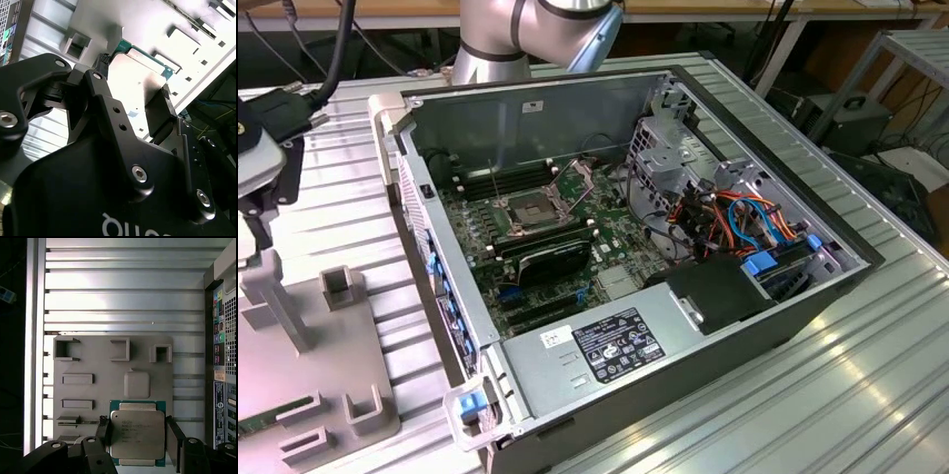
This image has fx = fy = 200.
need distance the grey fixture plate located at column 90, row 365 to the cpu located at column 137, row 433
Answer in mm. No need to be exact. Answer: About 225 mm
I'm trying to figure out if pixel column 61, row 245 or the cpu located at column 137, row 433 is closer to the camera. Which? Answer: The cpu located at column 137, row 433
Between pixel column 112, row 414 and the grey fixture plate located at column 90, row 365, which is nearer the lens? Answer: Pixel column 112, row 414
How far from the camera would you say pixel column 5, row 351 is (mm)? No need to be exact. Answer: About 1235 mm
